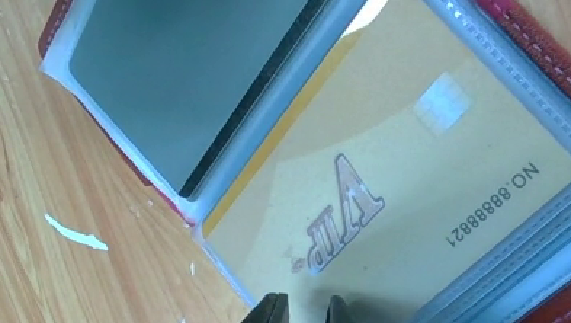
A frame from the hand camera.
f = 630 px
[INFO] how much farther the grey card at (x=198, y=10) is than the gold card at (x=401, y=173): 0.029 meters.
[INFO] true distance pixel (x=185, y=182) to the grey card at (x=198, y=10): 0.045 meters.
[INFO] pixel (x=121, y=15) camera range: 0.175 meters.
